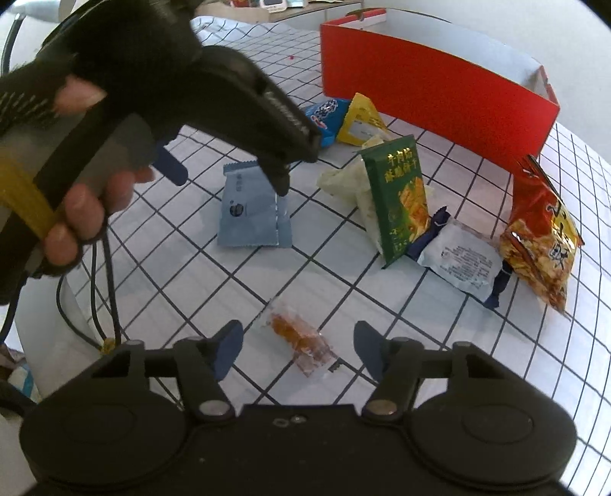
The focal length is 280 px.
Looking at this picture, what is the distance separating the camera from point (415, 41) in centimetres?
34.1

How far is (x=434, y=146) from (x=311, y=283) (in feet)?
0.702

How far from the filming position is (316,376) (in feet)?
0.555

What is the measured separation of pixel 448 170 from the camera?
0.253 meters

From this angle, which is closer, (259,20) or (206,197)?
(206,197)

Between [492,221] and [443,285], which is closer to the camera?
[443,285]

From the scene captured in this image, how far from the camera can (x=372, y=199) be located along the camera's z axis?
186mm

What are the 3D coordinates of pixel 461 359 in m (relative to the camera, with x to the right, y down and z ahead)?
(0.049, 0.030, 0.073)

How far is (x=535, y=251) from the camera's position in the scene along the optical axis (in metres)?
0.145

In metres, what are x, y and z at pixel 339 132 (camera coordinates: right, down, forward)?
(0.039, -0.129, 0.265)

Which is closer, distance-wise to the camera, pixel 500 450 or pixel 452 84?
pixel 500 450

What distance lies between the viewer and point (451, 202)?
232mm

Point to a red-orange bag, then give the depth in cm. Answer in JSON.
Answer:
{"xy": [542, 237], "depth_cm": 14.4}

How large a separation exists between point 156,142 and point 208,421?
0.410ft

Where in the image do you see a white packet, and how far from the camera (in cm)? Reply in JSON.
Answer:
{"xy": [466, 260], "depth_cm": 18.3}

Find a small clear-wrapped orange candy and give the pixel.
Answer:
[302,340]

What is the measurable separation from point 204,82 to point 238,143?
4.7 centimetres

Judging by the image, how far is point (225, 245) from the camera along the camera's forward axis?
21.8 cm

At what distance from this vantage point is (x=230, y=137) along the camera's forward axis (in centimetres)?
13.6

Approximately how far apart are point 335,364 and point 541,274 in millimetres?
161

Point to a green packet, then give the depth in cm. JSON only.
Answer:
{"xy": [401, 198], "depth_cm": 17.8}
